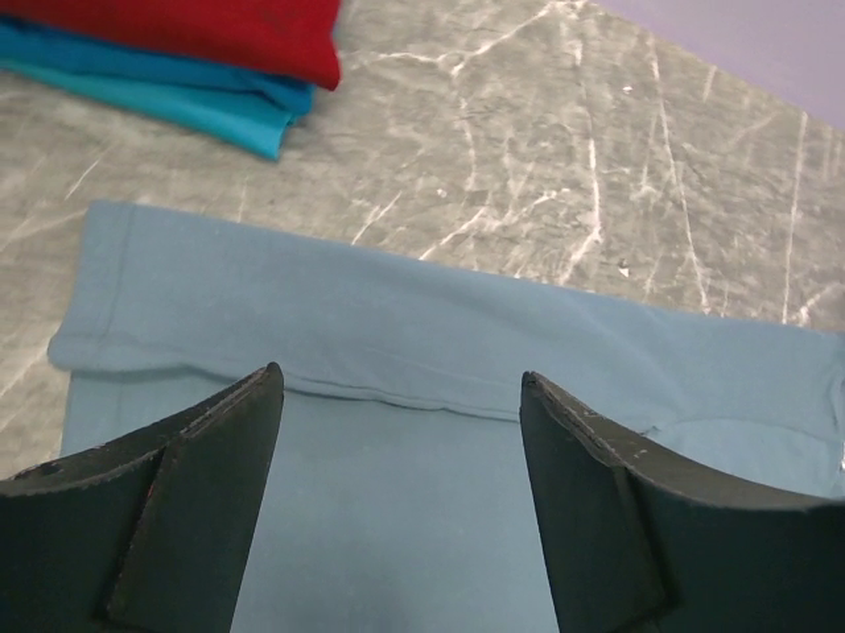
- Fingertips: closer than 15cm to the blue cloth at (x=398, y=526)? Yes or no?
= No.
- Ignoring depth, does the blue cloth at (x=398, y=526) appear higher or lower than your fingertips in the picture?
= Lower.
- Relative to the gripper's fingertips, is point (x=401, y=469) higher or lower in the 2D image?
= Lower.
